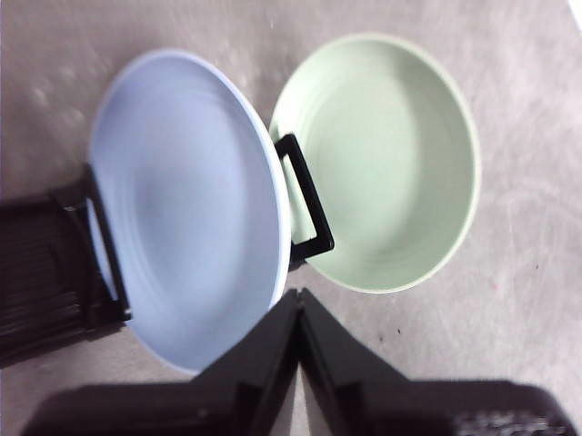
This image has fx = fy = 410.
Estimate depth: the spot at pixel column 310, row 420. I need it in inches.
about 4.2 in
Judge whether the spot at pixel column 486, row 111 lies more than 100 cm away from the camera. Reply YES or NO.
NO
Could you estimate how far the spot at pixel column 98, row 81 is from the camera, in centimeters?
about 36.4 cm
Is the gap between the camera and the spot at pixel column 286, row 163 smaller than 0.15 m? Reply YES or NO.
NO
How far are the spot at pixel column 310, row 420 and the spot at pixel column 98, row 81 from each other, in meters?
about 0.358 m
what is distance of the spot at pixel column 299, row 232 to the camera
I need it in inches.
about 14.6 in
